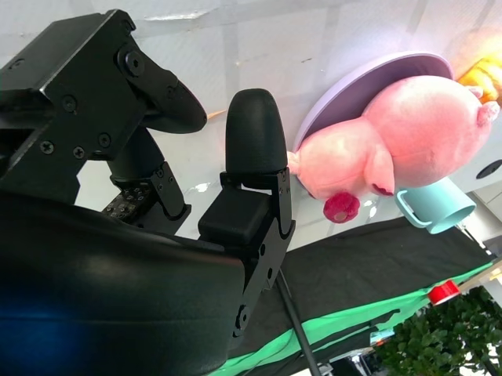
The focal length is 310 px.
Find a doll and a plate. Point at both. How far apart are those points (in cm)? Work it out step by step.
Doll: pixel (392, 141), depth ≈ 28.1 cm
Plate: pixel (369, 78), depth ≈ 29.9 cm
Difference across the image ≈ 6.6 cm
Depth difference = 29.9 - 28.1 = 1.8 cm
Total distance = √(difference across the image² + depth difference²) = √(6.6² + 1.8²) = 6.8 cm
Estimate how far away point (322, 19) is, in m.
0.24
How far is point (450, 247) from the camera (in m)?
1.08
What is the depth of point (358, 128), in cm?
29.2
